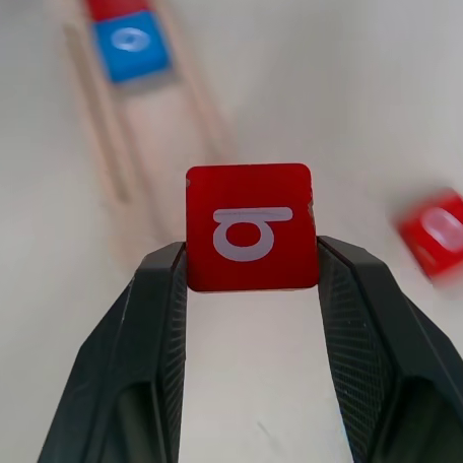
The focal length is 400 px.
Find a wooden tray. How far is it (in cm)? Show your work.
Pixel: (152, 127)
Edge pixels: (85, 128), (208, 95)
Span in the image = sqrt((208 - 85)^2 + (128 - 95)^2) = 127 px
Physical span: about 6.3 cm
Distance = focal length * physical span / span in the image = 400 * 6.3 / 127 = 19.8 cm
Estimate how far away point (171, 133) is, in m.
0.196
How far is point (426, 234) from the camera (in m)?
0.171
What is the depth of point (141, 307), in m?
0.069
